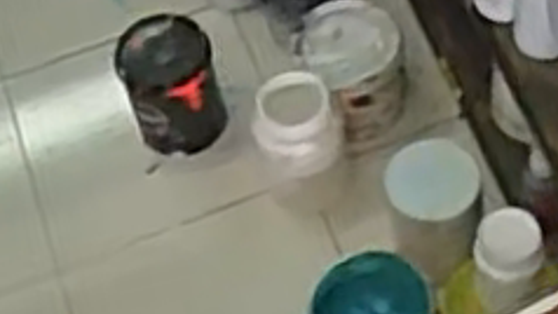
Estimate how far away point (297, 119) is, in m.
1.531
